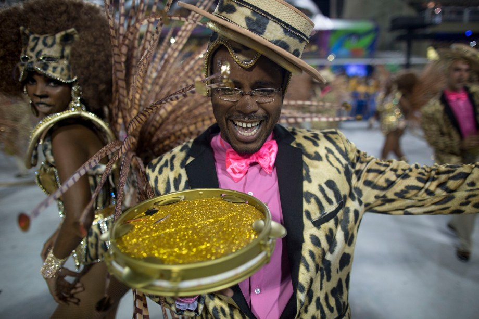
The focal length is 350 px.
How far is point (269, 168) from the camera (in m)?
0.783
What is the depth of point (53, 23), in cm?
84.2
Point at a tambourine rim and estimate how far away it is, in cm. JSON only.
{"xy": [195, 268], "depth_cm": 46.0}
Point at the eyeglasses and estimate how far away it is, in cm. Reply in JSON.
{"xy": [253, 93], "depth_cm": 71.6}
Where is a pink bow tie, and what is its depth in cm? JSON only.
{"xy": [246, 160], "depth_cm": 78.6}
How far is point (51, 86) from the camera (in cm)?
84.6
